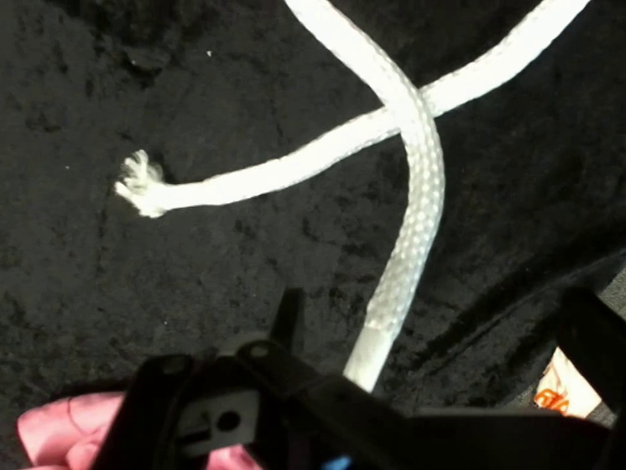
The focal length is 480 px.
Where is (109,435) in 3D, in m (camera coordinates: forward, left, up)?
(0.090, 0.037, -0.037)

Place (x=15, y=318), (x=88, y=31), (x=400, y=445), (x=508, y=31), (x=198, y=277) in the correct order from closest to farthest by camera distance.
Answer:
1. (x=400, y=445)
2. (x=508, y=31)
3. (x=88, y=31)
4. (x=198, y=277)
5. (x=15, y=318)

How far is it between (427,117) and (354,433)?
149mm

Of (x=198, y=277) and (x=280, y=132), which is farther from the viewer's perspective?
(x=198, y=277)

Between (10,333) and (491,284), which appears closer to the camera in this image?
(491,284)

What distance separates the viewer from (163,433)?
8.9cm

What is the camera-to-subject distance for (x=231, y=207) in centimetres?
24.6

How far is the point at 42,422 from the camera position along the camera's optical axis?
11.39 inches

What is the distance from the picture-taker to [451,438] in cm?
8.3

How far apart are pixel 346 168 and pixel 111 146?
4.69 inches

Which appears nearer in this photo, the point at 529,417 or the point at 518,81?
the point at 529,417

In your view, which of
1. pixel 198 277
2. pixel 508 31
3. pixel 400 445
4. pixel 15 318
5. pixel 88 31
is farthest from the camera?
pixel 15 318

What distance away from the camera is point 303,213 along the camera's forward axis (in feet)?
0.790

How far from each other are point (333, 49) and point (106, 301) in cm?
18.8

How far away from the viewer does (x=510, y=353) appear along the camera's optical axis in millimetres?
245

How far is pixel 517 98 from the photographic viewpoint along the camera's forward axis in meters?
0.199

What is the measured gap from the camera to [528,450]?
8.3 centimetres

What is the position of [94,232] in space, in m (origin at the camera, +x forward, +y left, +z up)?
(0.266, 0.117, 0.002)

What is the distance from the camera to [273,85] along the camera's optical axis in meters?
0.220

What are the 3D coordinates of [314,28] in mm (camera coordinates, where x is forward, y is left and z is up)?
(202, -1, 87)

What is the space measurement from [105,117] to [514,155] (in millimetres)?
195

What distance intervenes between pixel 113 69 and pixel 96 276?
114 millimetres

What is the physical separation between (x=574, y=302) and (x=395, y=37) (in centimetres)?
12.8
